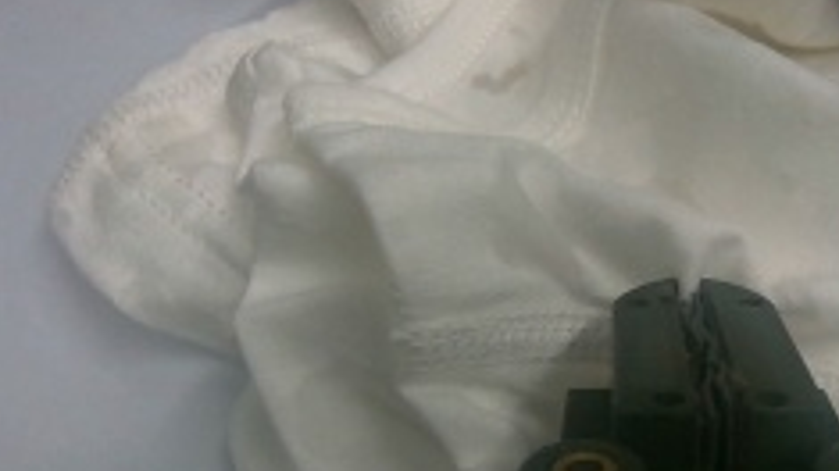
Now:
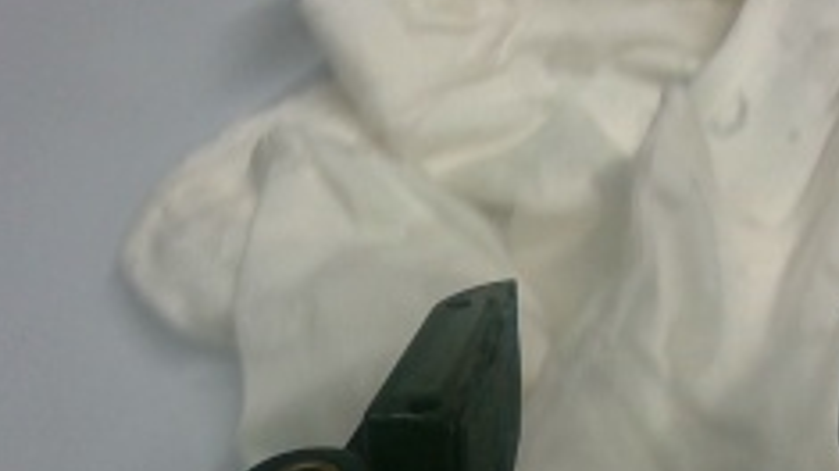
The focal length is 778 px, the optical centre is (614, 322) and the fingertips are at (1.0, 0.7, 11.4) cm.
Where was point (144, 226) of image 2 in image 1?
[82, 170]
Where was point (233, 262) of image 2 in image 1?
[204, 226]
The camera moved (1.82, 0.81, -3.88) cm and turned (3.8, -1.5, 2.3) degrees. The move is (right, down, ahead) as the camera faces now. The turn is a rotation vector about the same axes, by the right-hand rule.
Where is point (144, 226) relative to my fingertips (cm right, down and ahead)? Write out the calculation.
In image 1: (82, 170)
Lens distortion: small
With the camera's turn undone = (82, 170) rotated by (-3.8, 1.5, -2.3) degrees = (112, 245)
Shift in x = 112 − 144 = -32 px
Pixels from centre = 112 − 614 = -502 px
Depth = (focal length × move right − pixels from centre × move ahead) ÷ shift = (778 × 1.82 − (-502) × (-3.88)) ÷ (-32) = (1415.96 − 1947.76) ÷ (-32) = -531.8 ÷ (-32) = 16.6 cm
Right of the camera = (x − centre x) × depth ÷ focal length = (144 − 614) × 16.6 ÷ 778 = -10.0 cm
Down from the camera = (y − centre y) × depth ÷ focal length = (226 − 322) × 16.6 ÷ 778 = -2.0 cm
From the fingertips = (right, down, depth) − fingertips = (-10.0, -2.0, 16.6) − (1.0, 0.7, 11.4) = (-11.0, -2.7, 5.2) cm
Would the fingertips close on that exact spot? no
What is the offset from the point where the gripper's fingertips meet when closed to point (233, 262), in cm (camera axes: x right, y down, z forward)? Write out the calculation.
In image 1: (204, 226)
Lens distortion: small
With the camera's turn undone = (204, 226) rotated by (-3.8, 1.5, -2.3) degrees = (229, 295)
Shift in y = 295 − 262 = 33 px
Pixels from centre = 295 − 322 = -27 px
Depth = (focal length × move down − pixels from centre × move ahead) ÷ shift = (778 × 0.81 − (-27) × (-3.88)) ÷ 33 = (630.18 − 104.76) ÷ 33 = 525.42 ÷ 33 = 15.9 cm
Right of the camera = (x − centre x) × depth ÷ focal length = (233 − 614) × 15.9 ÷ 778 = -7.8 cm
Down from the camera = (y − centre y) × depth ÷ focal length = (262 − 322) × 15.9 ÷ 778 = -1.2 cm
From the fingertips = (right, down, depth) − fingertips = (-7.8, -1.2, 15.9) − (1.0, 0.7, 11.4) = (-8.8, -1.9, 4.5) cm
Would the fingertips close on that exact spot? no
